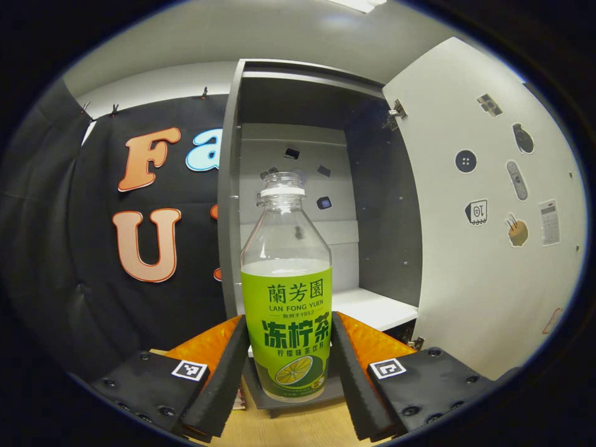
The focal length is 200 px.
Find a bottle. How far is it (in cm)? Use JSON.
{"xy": [285, 255], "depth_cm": 9.7}
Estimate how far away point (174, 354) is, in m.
0.071
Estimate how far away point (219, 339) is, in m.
0.092
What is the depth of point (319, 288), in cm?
9.6
